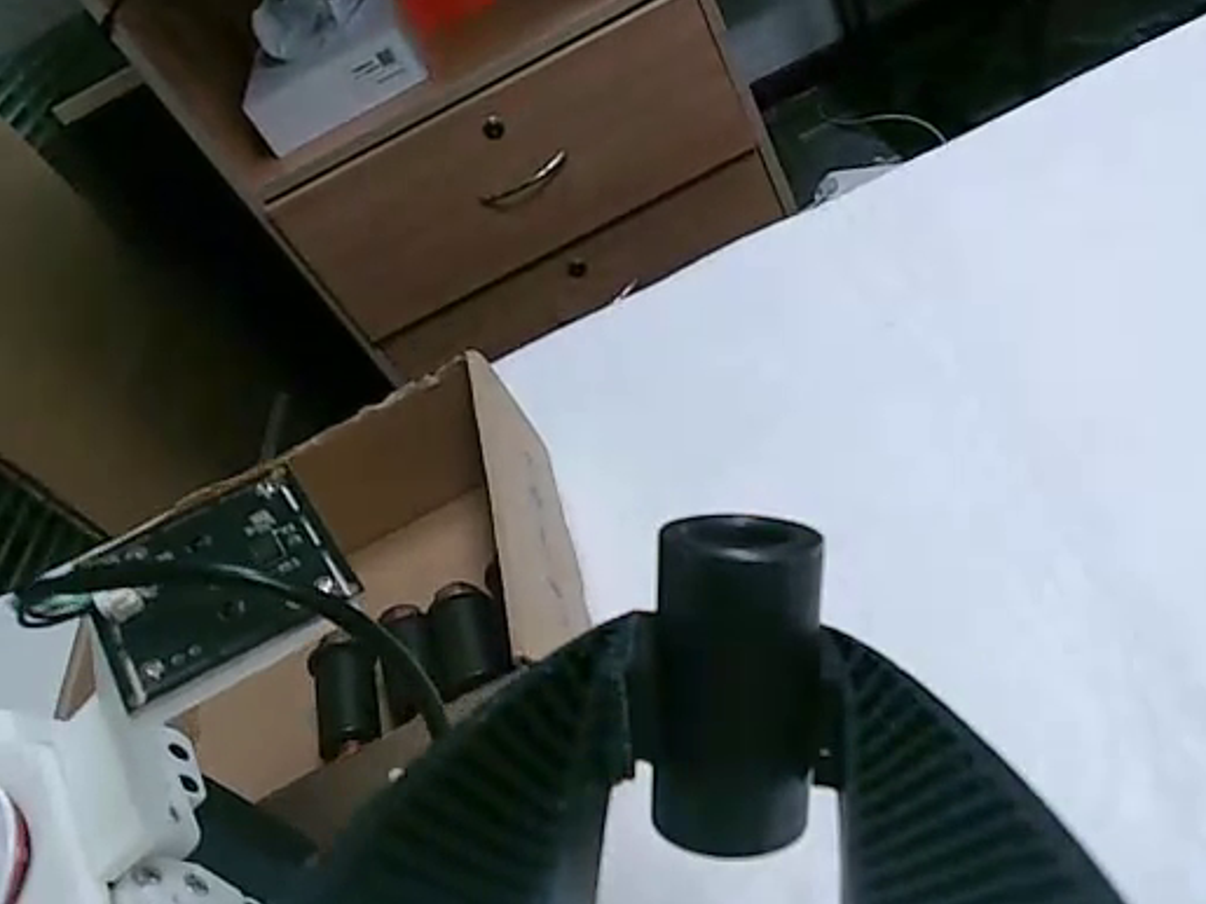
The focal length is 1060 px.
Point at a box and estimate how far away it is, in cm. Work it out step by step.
Pixel: (305, 97)
Opposite edges: (245, 113), (405, 28)
Size in pixels = √((405 - 245)² + (113 - 28)²) = 181 px
Real size ≈ 15.4 cm
Depth = focal length · real size / size in pixels = 1060 · 15.4 / 181 = 90.2 cm
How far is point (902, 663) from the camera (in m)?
0.26
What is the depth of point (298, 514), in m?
0.19
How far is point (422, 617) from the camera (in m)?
0.31
